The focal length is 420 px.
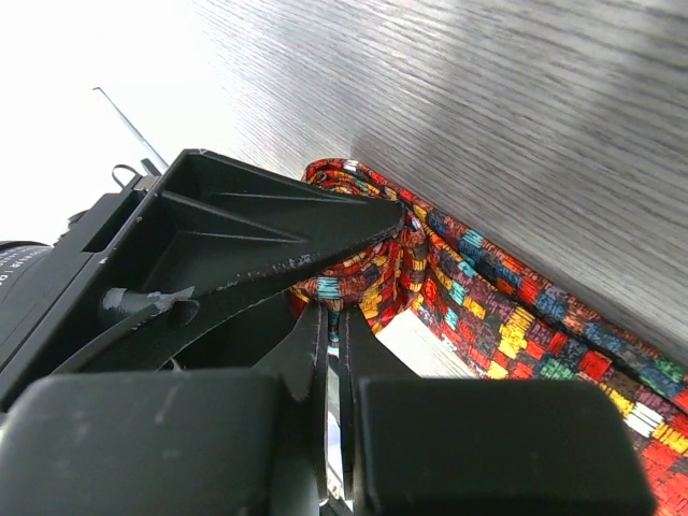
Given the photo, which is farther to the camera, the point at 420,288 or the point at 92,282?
the point at 420,288

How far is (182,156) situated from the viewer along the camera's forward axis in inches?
5.85

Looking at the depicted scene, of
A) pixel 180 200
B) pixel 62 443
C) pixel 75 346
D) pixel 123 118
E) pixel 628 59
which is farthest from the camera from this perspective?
pixel 123 118

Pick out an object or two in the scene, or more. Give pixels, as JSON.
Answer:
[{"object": "tie", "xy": [484, 306]}]

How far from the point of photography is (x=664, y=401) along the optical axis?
0.317 feet

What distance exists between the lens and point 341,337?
0.105m

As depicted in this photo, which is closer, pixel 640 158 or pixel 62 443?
pixel 62 443

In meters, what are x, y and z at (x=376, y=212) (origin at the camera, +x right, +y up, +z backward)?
(0.011, 0.015, -0.144)

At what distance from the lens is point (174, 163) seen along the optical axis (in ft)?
0.476

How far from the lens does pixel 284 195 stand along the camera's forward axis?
154 millimetres

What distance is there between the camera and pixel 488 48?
9.6cm

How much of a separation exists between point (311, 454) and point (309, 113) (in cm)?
14.5

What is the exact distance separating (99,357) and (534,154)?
0.113m

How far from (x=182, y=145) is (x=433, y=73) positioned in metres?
0.330

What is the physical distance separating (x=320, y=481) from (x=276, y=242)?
8.1 cm

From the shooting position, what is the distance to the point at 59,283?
0.111m

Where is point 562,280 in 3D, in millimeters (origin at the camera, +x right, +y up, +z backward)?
(58, -6, -113)

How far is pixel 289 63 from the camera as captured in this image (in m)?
0.167
